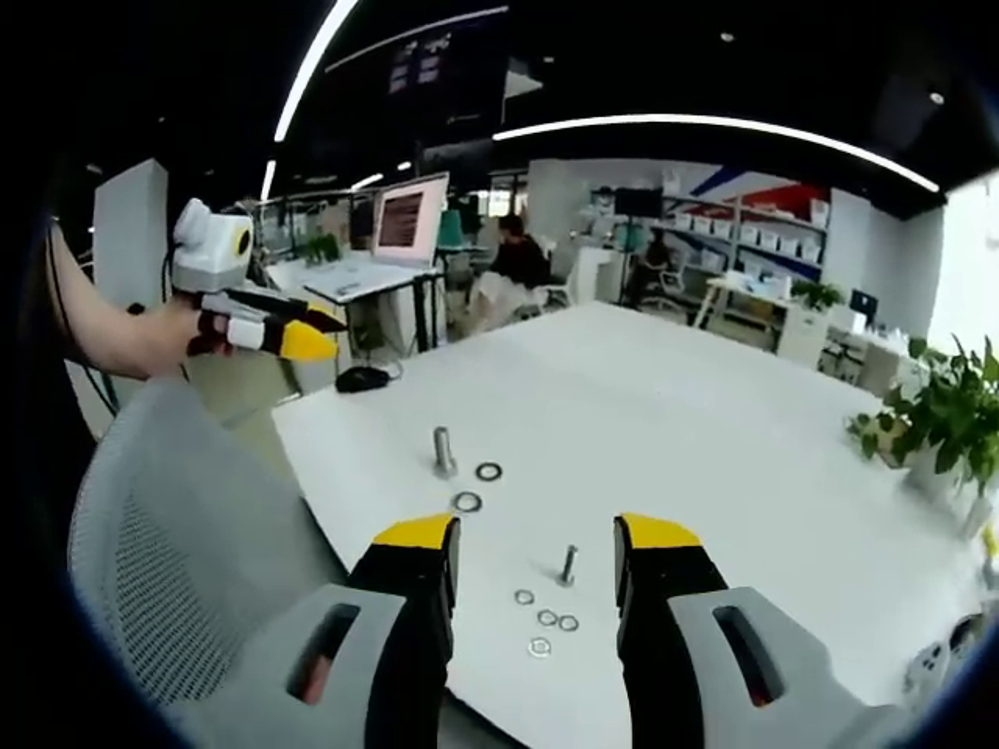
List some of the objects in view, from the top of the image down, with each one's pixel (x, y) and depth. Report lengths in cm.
laptop: [408, 214], 79.8 cm
white storage bin: [720, 228], 413.4 cm
white storage bin: [768, 239], 362.0 cm
black computer mouse: [356, 379], 58.7 cm
white desk: [565, 423], 53.3 cm
silver metal bolt: [445, 467], 40.4 cm
metal washer: [487, 472], 42.1 cm
metal washer: [464, 501], 37.0 cm

